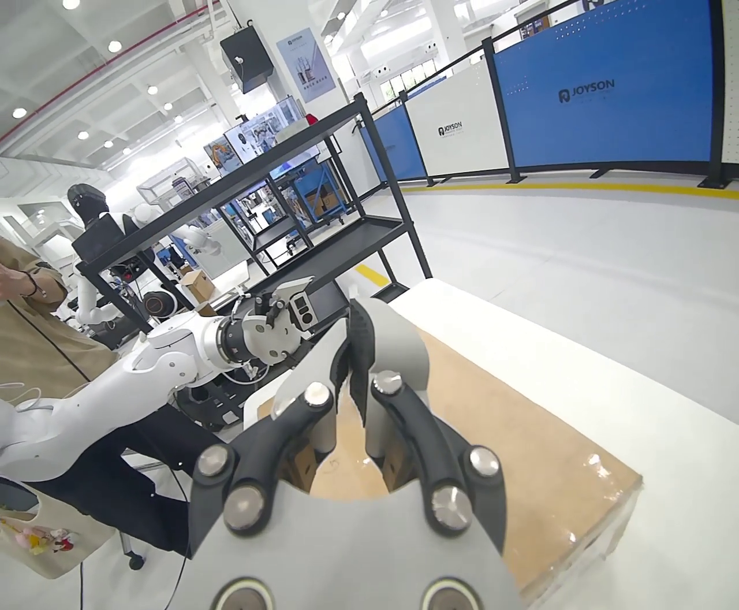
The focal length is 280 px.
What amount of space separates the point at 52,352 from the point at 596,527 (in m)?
0.969

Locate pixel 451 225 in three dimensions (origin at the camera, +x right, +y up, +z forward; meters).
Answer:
(0.736, 0.618, 2.263)

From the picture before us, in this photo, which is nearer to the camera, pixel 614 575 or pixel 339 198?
pixel 614 575

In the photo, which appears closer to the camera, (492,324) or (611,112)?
(492,324)

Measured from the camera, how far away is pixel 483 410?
24.2cm

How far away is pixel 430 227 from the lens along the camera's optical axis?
93.84 inches

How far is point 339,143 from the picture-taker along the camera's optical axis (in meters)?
3.432

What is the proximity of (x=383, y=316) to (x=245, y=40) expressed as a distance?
4.459 metres

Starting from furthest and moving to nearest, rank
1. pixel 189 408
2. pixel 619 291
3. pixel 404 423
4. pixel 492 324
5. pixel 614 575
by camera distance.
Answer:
pixel 189 408 → pixel 619 291 → pixel 492 324 → pixel 614 575 → pixel 404 423

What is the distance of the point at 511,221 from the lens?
1.912 meters

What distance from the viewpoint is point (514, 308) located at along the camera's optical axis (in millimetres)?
1307

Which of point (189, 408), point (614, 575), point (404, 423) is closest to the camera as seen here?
point (404, 423)

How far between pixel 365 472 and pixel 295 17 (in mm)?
4367

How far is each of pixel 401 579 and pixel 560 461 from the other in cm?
19.8

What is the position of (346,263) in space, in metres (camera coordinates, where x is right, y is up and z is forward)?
(-0.041, 0.107, 0.805)

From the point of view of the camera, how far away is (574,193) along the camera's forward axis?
183.9 centimetres

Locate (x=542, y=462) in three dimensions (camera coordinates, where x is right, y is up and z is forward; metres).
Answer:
(0.129, -0.113, 0.191)

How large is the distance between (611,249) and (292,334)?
5.464 ft

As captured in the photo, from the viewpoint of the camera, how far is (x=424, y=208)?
2.816m

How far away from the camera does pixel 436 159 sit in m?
2.966

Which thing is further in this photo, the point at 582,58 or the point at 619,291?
the point at 582,58

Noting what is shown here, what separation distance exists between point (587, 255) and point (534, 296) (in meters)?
0.386

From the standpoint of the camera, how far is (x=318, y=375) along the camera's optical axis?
9.3 centimetres
